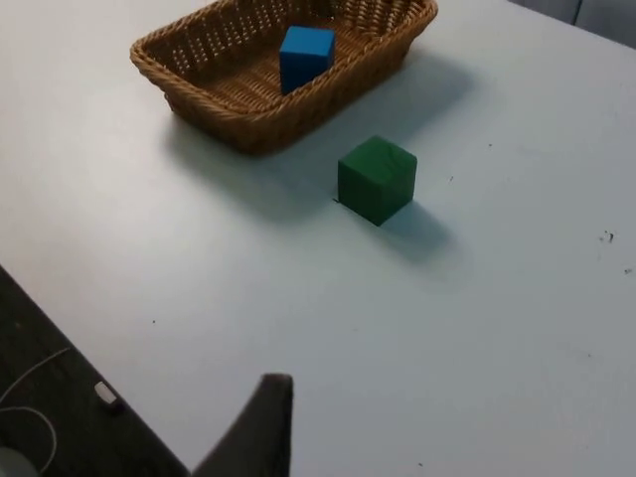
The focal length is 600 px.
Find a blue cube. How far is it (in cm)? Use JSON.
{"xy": [308, 49], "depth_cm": 60.7}
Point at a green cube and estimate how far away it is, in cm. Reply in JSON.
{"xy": [376, 173], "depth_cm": 50.6}
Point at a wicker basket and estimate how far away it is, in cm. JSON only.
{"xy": [213, 60], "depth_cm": 67.9}
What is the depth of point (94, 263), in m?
0.51
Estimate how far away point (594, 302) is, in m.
0.48
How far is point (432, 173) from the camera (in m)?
0.58
